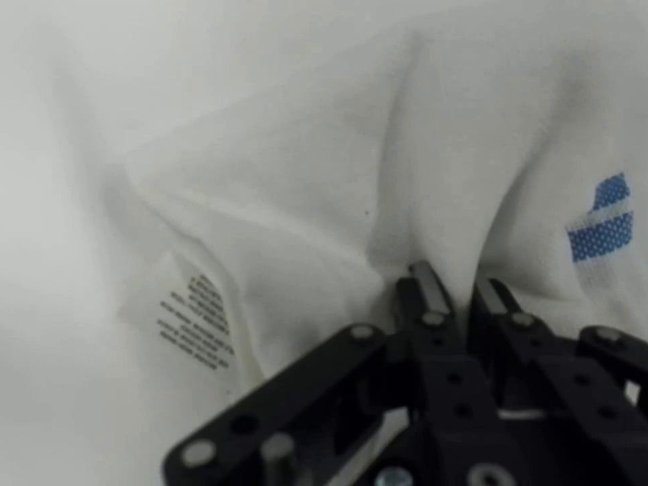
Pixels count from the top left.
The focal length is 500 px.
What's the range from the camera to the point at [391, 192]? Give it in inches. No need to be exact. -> Approximately 6in.
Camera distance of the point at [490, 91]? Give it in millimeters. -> 146mm from the camera.
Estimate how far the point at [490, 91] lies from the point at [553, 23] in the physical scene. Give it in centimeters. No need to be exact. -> Approximately 3cm.
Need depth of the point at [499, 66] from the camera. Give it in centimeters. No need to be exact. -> 15cm or so.
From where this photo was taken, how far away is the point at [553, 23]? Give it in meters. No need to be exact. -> Looks like 0.14m.
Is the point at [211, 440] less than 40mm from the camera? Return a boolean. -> false
